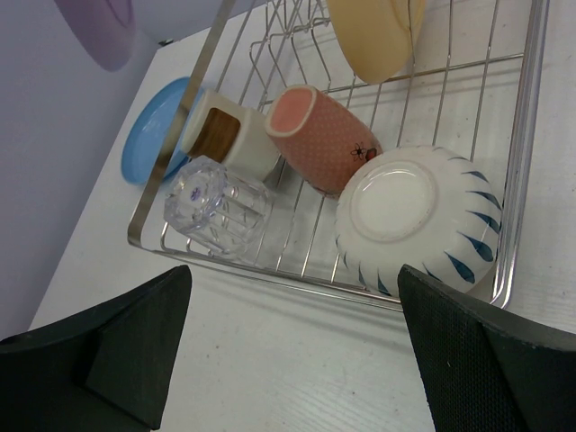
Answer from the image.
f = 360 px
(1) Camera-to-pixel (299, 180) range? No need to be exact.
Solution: I'd say 38cm.
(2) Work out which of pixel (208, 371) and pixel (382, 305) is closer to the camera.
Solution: Pixel (382, 305).
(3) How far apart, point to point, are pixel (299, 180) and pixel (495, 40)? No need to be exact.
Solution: Close to 22cm.
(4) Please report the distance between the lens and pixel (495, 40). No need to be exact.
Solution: I'd say 30cm.
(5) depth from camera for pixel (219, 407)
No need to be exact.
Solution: Close to 33cm.
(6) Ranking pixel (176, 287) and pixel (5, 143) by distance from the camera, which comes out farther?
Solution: Looks like pixel (5, 143).
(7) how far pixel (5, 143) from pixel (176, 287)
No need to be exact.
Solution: Approximately 70cm.
